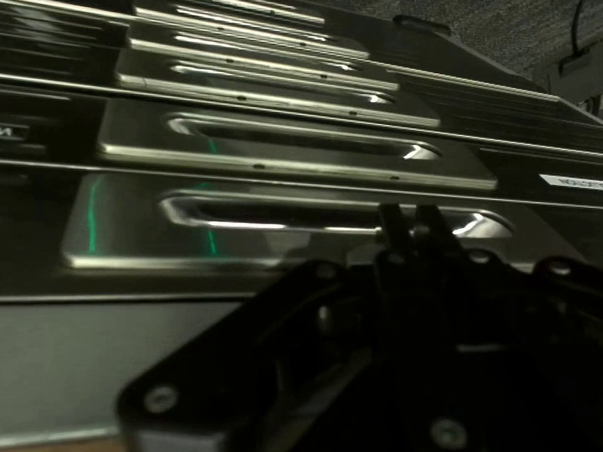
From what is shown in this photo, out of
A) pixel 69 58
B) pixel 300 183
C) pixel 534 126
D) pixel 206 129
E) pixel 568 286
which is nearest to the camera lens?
pixel 568 286

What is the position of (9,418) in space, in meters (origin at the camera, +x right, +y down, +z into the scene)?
(-0.057, 0.038, 0.099)

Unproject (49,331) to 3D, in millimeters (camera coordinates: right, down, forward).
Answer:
(-59, 25, 118)

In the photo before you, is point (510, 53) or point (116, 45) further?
point (510, 53)

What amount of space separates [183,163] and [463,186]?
0.147 metres

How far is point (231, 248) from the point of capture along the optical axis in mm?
165

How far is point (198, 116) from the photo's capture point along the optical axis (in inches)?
9.24

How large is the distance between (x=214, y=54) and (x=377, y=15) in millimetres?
636

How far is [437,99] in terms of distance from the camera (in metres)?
0.364

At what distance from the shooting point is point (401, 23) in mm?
682

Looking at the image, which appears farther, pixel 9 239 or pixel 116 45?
pixel 116 45

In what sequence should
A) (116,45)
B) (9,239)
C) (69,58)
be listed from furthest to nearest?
(116,45) > (69,58) > (9,239)

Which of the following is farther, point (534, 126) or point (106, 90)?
point (534, 126)

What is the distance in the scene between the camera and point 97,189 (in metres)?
0.170

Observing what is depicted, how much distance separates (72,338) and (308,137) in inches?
6.50

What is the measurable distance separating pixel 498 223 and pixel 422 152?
7.2 centimetres

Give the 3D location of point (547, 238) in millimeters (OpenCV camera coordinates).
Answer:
(119, 6, 217)

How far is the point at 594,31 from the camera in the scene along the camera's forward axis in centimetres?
97.4

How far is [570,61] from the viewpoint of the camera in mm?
972

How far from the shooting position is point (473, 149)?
0.296 metres

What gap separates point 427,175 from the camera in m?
0.245

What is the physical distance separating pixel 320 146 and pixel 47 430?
182 mm

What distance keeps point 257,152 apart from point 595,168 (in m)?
0.252
